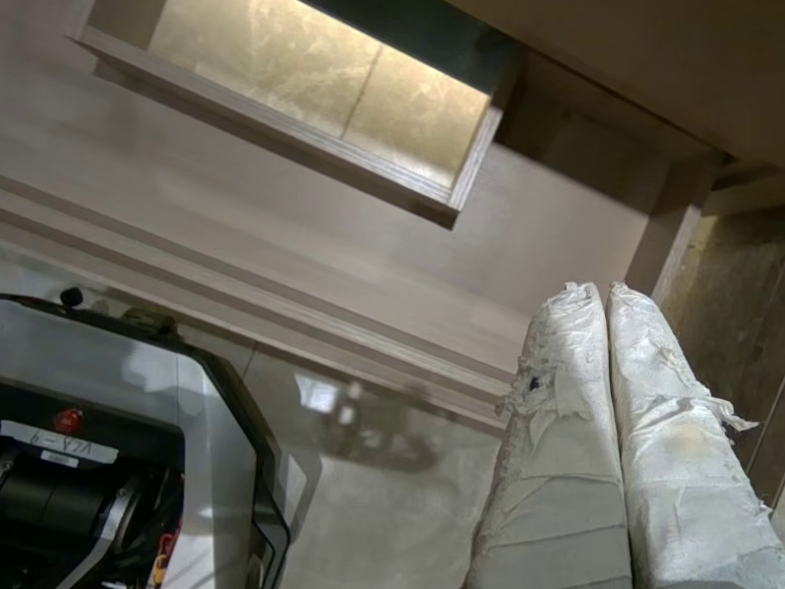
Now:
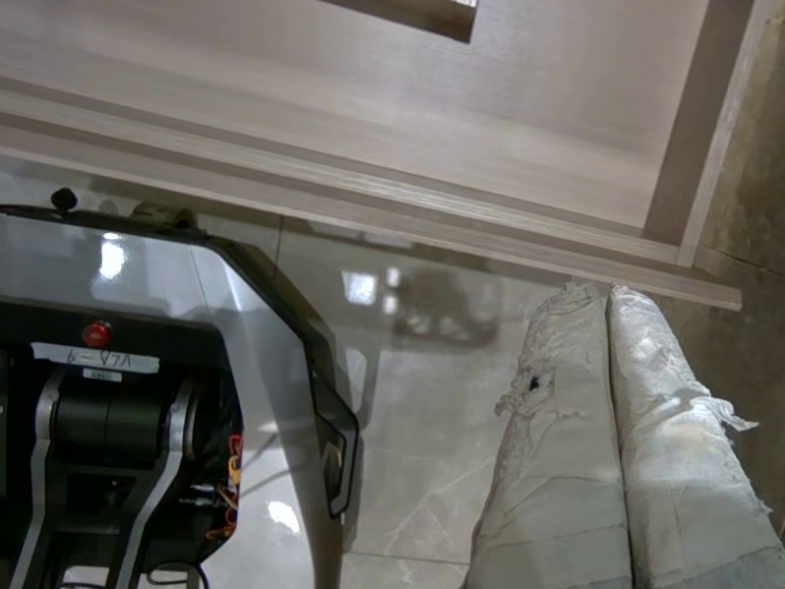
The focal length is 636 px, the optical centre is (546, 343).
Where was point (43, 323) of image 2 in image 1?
[20, 403]
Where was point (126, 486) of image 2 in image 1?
[37, 575]
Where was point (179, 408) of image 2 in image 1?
[121, 501]
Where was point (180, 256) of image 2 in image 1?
[166, 361]
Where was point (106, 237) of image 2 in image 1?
[102, 336]
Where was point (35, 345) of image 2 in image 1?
[5, 423]
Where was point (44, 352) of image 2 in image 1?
[11, 430]
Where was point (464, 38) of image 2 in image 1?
[448, 226]
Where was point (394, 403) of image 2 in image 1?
[324, 525]
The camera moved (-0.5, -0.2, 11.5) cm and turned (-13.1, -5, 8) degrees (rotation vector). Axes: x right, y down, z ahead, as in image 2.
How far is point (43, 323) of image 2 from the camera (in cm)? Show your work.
Same point in image 1: (20, 403)
Lens distortion: small
Without the rotation = (20, 403) rotated by (13.1, 5, -8) degrees = (113, 322)
Disparity in x = 113 - 43 = 70 px
Pixels from centre = 113 - 546 = -433 px
Depth = (focal length * move right - pixels from centre * move ahead) / disparity = (636 * (-0.5) - (-433) * 11.5) / 70 = (-318 - (-4979.5)) / 70 = 4661.5 / 70 = 66.6 cm
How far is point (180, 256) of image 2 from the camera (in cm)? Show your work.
Same point in image 1: (166, 361)
Lens distortion: small
Without the rotation = (166, 361) rotated by (13.1, 5, -8) degrees = (230, 265)
Disparity in x = 230 - 180 = 50 px
Pixels from centre = 230 - 546 = -316 px
Depth = (focal length * move right - pixels from centre * move ahead) / disparity = (636 * (-0.5) - (-316) * 11.5) / 50 = (-318 - (-3634)) / 50 = 3316 / 50 = 66.3 cm
